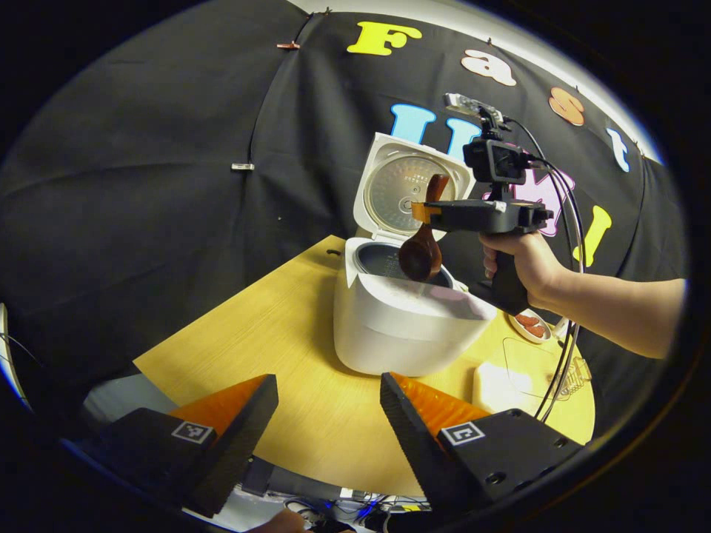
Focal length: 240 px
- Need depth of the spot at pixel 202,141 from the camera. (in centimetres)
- About 54cm.
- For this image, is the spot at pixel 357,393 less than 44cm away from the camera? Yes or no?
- Yes.
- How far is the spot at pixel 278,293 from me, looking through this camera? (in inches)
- About 19in.
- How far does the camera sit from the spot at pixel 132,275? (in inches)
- About 19in.
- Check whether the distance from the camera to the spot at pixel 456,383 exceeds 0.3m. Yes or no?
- Yes.
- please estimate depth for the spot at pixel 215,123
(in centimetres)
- About 54cm.
